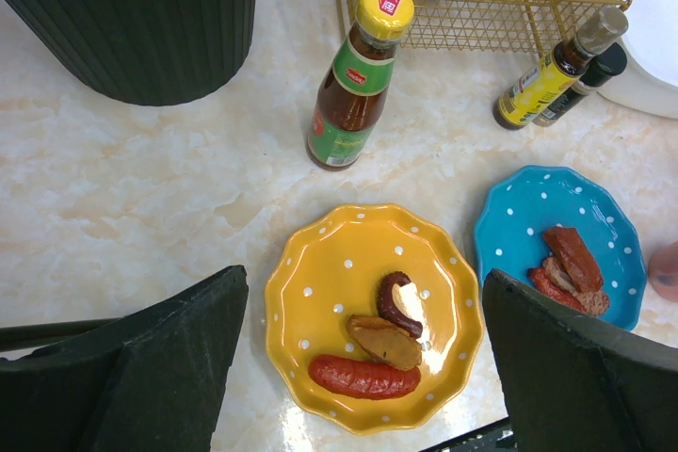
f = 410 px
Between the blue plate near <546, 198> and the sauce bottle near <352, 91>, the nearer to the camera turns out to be the sauce bottle.
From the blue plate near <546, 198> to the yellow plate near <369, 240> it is 0.206 m.
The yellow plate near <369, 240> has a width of 0.191 m.
